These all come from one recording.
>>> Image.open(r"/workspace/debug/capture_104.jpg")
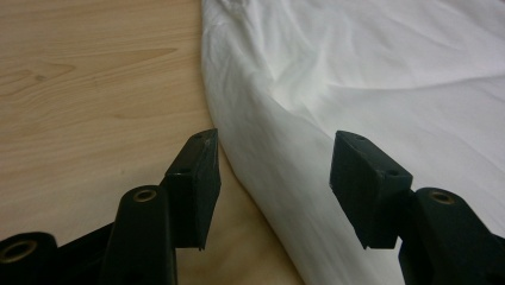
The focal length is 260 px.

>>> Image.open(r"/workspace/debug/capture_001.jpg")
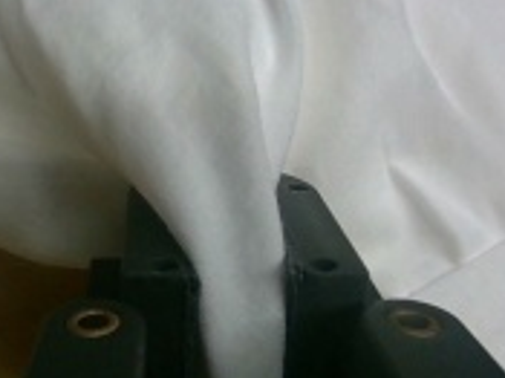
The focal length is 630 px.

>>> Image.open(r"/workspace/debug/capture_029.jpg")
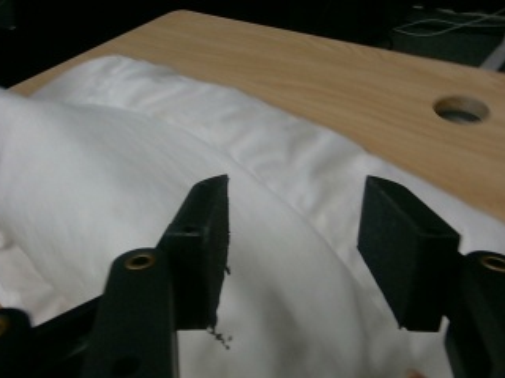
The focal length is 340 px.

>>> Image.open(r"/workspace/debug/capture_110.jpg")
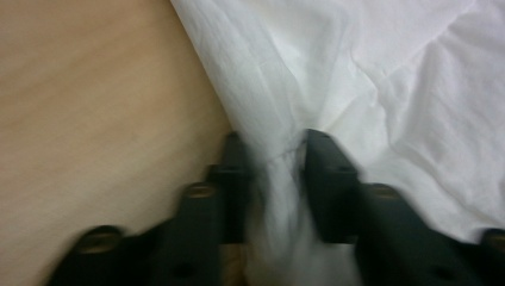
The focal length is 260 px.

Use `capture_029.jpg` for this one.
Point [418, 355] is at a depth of 17.9 cm.
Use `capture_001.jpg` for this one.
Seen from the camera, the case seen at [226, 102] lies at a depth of 9.1 cm.
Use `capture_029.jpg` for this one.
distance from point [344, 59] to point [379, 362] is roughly 36.8 cm
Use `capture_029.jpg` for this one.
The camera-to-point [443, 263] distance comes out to 7.0 cm.
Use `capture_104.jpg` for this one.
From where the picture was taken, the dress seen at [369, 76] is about 22.2 cm away.
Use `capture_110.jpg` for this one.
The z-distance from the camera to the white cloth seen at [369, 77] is 14.5 cm.
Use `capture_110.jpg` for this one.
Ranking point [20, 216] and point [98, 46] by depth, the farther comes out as point [98, 46].
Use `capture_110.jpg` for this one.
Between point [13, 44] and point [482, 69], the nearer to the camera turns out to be point [13, 44].
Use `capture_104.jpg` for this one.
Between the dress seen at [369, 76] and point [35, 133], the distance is 24.6 cm.
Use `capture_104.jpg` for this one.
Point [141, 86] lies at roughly 18.1 cm from the camera.
